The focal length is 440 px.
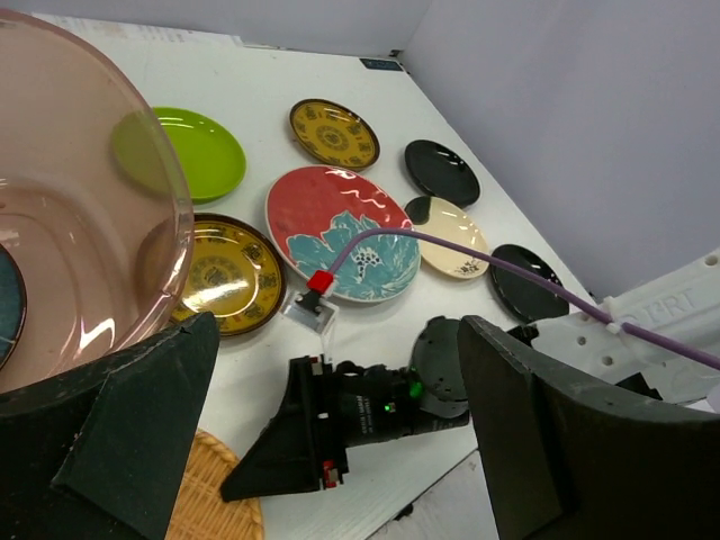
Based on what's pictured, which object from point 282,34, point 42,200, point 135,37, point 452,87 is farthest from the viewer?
point 452,87

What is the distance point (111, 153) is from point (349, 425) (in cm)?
30.7

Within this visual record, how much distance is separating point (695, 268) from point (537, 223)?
609mm

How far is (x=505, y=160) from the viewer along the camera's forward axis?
88.7cm

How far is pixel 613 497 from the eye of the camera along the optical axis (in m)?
0.063

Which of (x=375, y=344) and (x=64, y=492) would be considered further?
(x=375, y=344)

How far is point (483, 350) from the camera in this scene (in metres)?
0.121

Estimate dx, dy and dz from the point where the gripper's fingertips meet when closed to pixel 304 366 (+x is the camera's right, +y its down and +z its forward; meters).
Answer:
(-0.031, 0.054, 0.192)

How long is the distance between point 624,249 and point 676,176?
0.140 meters

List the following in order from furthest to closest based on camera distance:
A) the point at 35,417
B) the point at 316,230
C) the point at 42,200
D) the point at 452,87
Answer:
the point at 452,87, the point at 316,230, the point at 42,200, the point at 35,417

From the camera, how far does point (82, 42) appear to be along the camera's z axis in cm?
35.4

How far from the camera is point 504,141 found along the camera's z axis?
0.880 m

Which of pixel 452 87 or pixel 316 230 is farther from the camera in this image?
pixel 452 87

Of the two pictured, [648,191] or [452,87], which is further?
[452,87]

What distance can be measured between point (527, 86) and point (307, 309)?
69.5 centimetres

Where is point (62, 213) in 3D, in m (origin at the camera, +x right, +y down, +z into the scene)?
(-0.287, -0.061, 0.434)

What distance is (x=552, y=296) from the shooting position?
27.58 inches

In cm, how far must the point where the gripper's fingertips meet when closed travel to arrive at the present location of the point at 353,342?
35.8

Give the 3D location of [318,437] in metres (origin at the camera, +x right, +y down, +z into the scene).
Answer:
(-0.024, 0.122, 0.332)

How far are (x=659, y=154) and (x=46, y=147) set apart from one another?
2.714 ft

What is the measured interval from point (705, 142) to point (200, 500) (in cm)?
80.1

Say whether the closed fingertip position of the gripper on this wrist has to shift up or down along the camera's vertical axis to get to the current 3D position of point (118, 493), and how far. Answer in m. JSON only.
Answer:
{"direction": "down", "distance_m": 0.028}

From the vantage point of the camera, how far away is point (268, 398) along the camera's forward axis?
42.4cm

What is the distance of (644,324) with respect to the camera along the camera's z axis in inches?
11.62

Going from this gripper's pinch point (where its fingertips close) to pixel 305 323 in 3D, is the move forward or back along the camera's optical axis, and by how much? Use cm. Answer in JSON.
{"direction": "forward", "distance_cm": 21.7}

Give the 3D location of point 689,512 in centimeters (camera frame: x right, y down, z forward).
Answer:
(4.0, 2.8, 5.2)

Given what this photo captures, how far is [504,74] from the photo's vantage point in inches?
33.28
